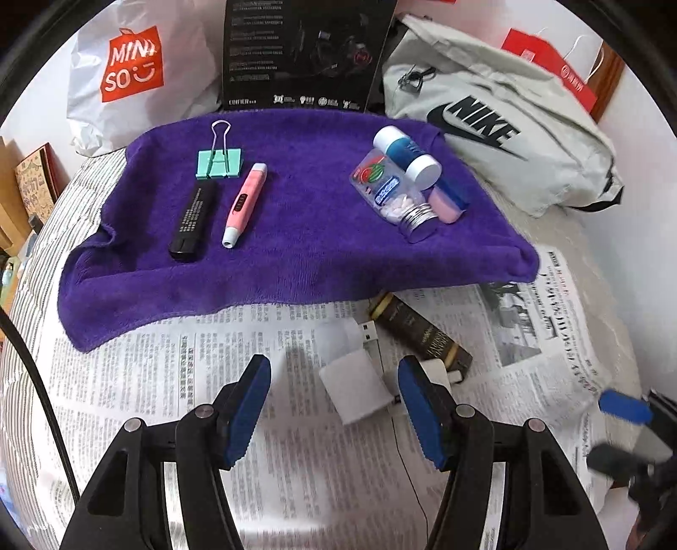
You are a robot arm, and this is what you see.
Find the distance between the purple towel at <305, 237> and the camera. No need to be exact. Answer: Roughly 0.18 meters from the viewpoint.
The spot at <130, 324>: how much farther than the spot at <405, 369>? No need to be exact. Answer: The spot at <130, 324> is 0.02 meters farther back.
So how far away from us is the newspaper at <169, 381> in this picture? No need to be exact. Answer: Depth: 0.12 meters.
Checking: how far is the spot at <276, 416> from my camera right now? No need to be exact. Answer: Looks like 0.13 meters.
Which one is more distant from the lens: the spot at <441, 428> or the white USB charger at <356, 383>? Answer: The white USB charger at <356, 383> is the farther one.
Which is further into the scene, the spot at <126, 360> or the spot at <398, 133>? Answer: It's the spot at <398, 133>.
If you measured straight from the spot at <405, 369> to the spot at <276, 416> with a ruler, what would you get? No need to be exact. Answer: roughly 0.07 meters
